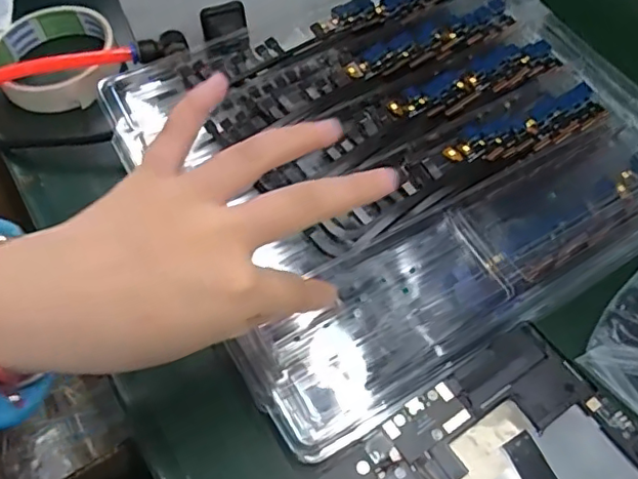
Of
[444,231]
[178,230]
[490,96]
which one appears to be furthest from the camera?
[490,96]

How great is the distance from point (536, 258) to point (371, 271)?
85 mm

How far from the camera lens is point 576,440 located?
0.827 feet

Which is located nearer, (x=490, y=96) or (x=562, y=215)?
(x=562, y=215)

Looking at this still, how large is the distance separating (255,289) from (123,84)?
0.627 ft

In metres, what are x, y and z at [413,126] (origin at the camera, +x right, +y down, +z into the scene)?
(0.053, -0.062, 0.330)

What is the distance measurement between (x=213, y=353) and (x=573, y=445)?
0.641ft

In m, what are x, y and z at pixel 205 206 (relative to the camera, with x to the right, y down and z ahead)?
(-0.043, -0.012, 0.225)

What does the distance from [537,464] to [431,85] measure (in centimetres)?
21.4

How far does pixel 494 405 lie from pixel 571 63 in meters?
0.211

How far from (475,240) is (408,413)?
9.7cm

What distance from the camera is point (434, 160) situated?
32.1 centimetres

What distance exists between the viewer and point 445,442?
0.831 ft

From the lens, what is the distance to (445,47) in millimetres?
362

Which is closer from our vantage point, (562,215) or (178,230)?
(178,230)

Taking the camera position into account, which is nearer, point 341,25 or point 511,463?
point 511,463

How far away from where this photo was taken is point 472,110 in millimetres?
338

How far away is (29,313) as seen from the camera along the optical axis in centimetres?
20.6

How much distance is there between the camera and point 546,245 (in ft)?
0.986

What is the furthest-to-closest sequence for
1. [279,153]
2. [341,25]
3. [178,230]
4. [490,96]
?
[341,25], [490,96], [279,153], [178,230]

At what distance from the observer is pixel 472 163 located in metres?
0.319

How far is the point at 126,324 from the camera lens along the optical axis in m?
0.214

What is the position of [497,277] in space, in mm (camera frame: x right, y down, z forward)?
(89, 19, 291)
